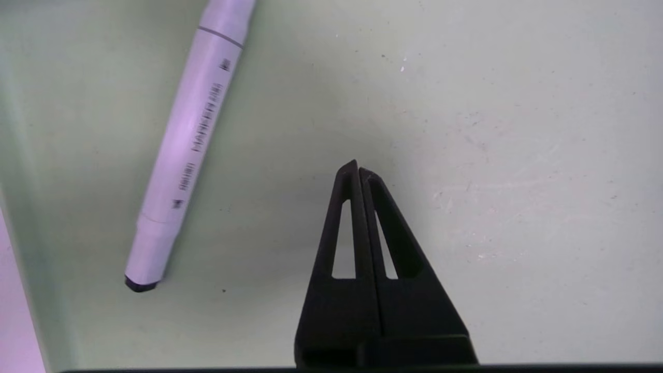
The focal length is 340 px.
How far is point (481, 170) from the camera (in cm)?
14.4
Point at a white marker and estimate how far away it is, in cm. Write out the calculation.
Position in the image: (219, 37)
Edges: (164, 136), (206, 149)
Apparent span = √((206 − 164)² + (149 − 136)²) = 44 px
Actual span ≈ 1.8 cm
Distance = focal length × actual span ÷ apparent span = 340 × 1.8 ÷ 44 = 13.9 cm
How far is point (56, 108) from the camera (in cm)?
15.4
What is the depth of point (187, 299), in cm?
16.3
